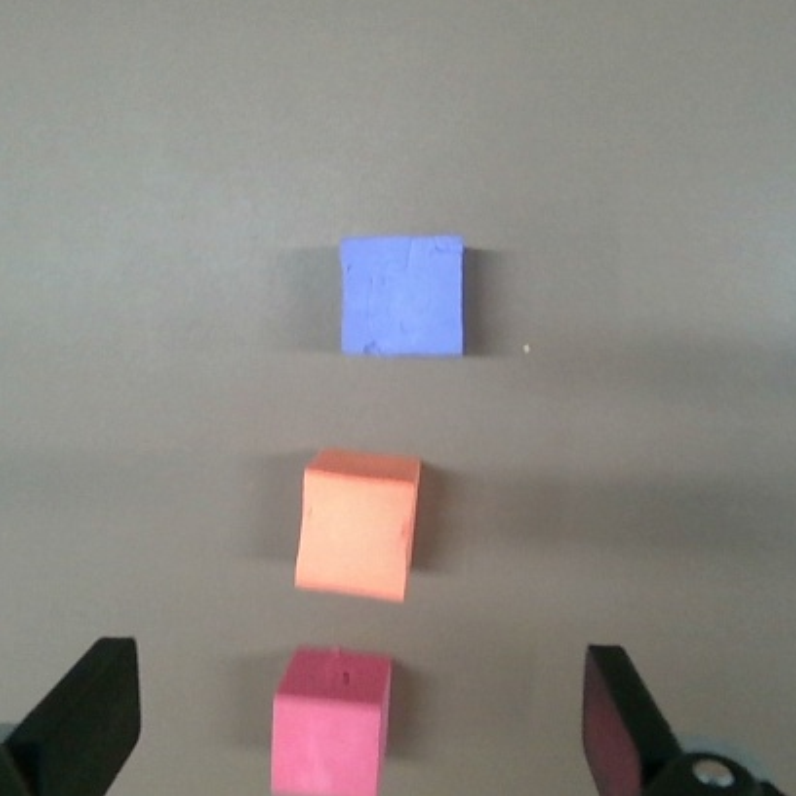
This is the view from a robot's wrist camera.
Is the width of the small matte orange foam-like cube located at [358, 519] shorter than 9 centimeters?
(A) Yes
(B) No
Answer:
(A)
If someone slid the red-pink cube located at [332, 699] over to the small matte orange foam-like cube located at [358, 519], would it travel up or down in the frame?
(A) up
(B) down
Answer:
(A)
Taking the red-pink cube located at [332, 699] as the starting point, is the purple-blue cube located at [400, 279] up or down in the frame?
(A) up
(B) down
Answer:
(A)
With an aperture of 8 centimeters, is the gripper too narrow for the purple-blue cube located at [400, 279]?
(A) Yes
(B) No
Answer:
(B)
